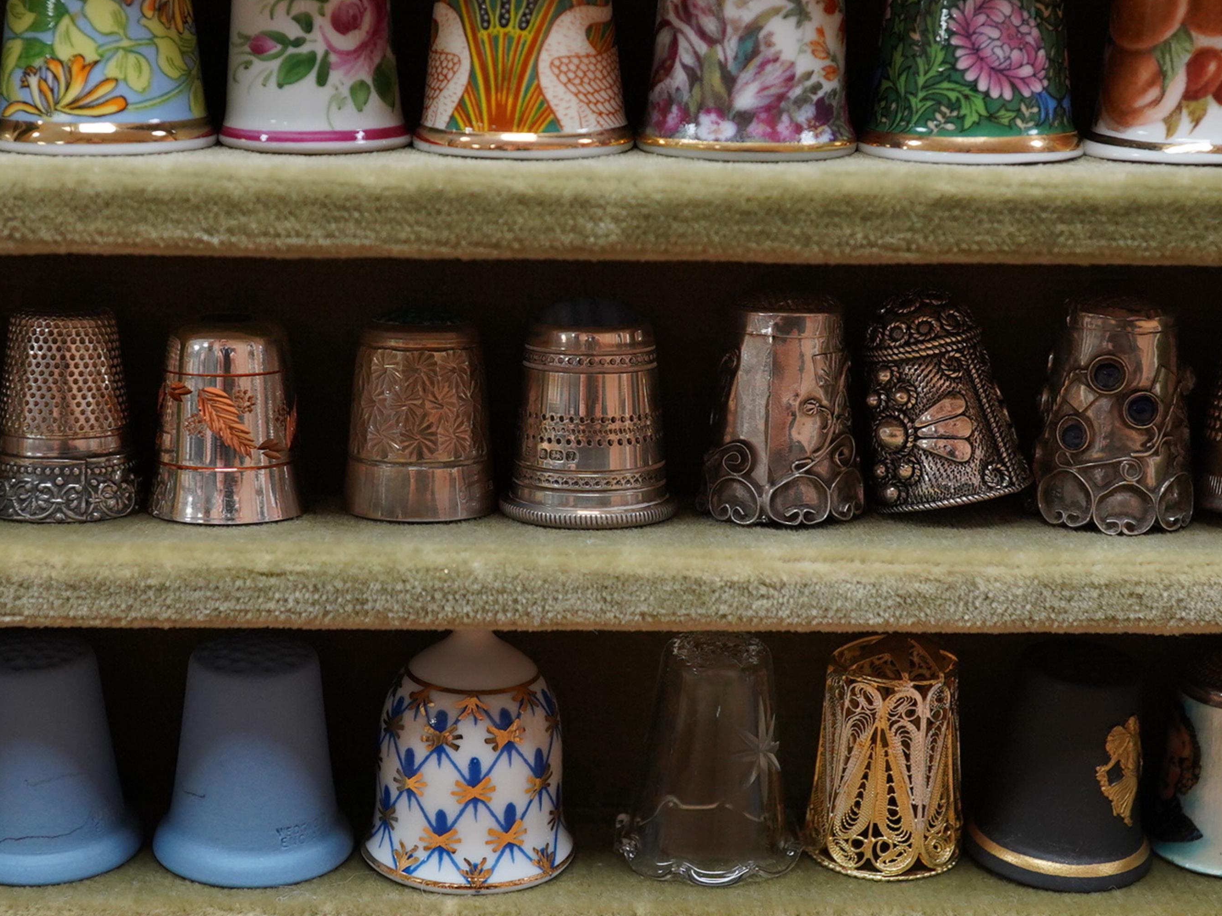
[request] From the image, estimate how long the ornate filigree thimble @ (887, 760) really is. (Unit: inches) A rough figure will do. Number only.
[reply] 1
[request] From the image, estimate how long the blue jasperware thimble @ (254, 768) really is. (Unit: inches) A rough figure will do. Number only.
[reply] 1
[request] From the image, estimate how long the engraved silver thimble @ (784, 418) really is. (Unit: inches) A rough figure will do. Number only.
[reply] 1
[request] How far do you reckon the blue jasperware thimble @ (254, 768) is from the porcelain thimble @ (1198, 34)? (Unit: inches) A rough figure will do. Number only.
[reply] 5
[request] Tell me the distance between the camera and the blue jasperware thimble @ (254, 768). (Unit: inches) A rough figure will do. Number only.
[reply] 11
